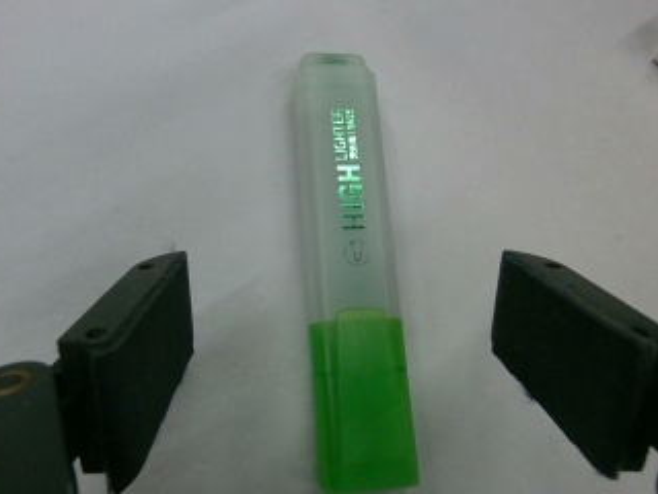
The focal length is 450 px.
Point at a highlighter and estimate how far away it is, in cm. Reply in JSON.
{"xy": [350, 270], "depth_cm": 11.8}
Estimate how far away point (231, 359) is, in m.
0.118
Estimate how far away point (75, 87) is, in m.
0.136
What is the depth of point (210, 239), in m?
0.127
